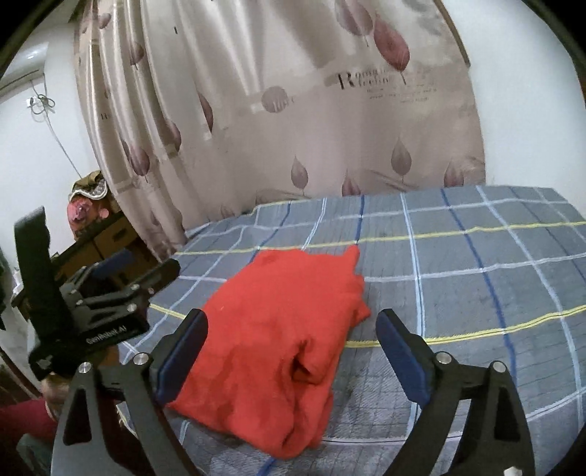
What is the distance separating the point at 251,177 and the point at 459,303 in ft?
2.082

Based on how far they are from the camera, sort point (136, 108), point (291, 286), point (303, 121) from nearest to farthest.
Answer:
point (291, 286) < point (303, 121) < point (136, 108)

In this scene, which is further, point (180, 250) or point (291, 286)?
point (180, 250)

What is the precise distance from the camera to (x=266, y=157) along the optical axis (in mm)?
619

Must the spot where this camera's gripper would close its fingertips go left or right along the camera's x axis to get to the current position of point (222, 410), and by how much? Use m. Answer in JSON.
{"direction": "left", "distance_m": 0.057}

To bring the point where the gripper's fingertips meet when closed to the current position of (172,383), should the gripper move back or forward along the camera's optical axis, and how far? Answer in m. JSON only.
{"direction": "back", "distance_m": 0.065}

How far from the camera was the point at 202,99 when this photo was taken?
537 mm

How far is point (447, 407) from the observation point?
4.2 centimetres

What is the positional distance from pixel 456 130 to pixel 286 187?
0.506 meters

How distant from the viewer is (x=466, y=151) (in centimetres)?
38.9

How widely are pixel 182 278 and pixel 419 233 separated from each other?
0.526 metres

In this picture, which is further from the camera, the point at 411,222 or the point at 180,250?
the point at 180,250

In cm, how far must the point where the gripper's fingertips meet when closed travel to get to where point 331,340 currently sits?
6.4

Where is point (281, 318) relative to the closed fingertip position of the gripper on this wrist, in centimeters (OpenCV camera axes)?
(-1.1, 2.8, 7.6)

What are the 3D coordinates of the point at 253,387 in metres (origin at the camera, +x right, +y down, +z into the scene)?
(-0.030, 0.108, 0.152)

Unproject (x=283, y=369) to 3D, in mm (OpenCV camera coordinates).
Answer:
(-7, 94, 159)

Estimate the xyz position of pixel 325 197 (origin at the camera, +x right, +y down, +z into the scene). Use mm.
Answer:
(95, -149, 634)

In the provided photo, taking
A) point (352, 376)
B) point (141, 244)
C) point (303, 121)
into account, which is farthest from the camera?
point (141, 244)

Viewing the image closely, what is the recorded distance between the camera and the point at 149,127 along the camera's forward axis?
64.1 cm

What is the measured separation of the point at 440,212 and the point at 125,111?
116.1cm

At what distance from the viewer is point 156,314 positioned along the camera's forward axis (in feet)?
1.291

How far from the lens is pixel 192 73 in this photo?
1.602 feet

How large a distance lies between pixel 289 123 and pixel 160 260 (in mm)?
975

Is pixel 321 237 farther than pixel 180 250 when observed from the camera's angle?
No

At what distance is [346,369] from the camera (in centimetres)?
20.3

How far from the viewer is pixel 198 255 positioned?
0.595m

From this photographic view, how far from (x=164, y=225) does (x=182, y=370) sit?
0.936m
